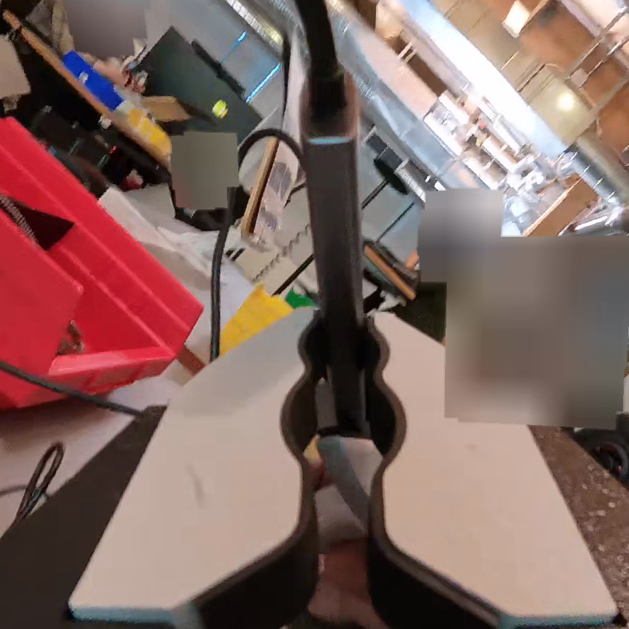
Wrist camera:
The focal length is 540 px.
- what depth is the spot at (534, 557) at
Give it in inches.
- 2.5 in
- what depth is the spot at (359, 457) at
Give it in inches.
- 5.4 in
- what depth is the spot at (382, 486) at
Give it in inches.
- 3.0 in
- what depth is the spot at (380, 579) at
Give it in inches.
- 2.8 in
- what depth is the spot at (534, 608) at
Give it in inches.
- 2.3 in
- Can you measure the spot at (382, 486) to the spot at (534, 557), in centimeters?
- 2.2 cm
